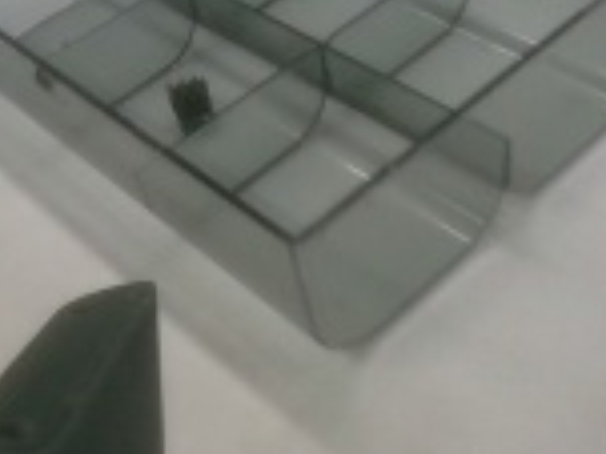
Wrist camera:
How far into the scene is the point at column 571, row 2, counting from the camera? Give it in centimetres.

24.5 centimetres

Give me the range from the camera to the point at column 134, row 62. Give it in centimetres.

26.6 centimetres

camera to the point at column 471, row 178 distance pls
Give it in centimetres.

19.0 centimetres

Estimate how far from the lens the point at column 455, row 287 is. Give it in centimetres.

20.4 centimetres

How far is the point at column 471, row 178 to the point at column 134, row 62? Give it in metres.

0.121 metres

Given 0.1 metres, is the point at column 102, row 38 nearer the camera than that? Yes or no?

no

